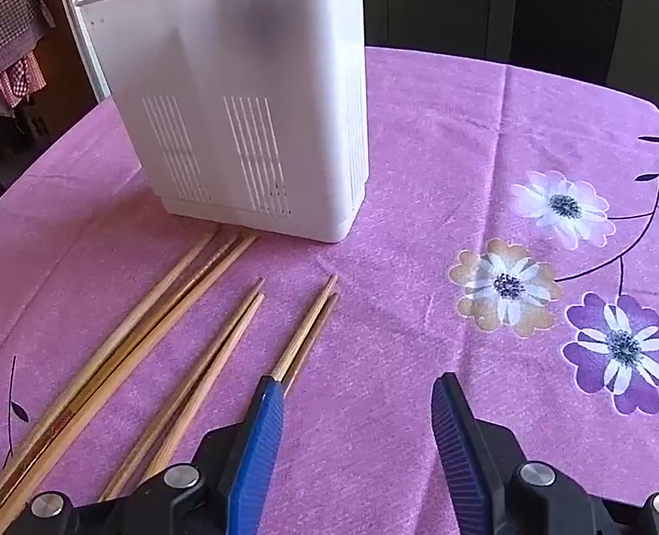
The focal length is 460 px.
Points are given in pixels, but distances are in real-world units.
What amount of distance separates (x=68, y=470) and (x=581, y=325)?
0.274m

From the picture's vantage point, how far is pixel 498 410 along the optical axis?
0.188 meters

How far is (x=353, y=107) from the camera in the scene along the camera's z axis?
21.6 centimetres

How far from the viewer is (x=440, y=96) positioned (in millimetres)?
371

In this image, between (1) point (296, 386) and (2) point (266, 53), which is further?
(1) point (296, 386)

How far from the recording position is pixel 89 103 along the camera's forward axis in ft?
3.970

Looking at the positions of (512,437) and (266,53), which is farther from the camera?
(266,53)

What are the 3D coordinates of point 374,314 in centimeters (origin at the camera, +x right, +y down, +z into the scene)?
(2.3, 2.4, 23.0)

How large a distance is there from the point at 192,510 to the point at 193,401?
136 millimetres

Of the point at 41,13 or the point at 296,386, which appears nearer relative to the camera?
the point at 296,386

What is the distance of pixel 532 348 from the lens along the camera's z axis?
207mm

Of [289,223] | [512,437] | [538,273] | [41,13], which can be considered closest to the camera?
[512,437]

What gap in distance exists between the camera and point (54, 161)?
1.243 feet

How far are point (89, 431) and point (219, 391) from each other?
0.075 m

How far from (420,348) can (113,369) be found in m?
0.160

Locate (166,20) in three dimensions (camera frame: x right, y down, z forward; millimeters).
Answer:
(-74, -111, 175)

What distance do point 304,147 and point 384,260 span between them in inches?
3.13

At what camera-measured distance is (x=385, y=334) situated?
0.223m

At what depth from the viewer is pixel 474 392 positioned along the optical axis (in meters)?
0.195

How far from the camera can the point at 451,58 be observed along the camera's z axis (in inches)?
16.72

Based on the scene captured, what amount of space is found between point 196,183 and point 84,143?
22.2 cm

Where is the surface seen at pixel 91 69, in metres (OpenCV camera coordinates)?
(-0.696, -0.575, 1.109)

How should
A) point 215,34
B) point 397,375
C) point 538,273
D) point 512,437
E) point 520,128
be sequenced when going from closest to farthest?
point 512,437, point 215,34, point 397,375, point 538,273, point 520,128
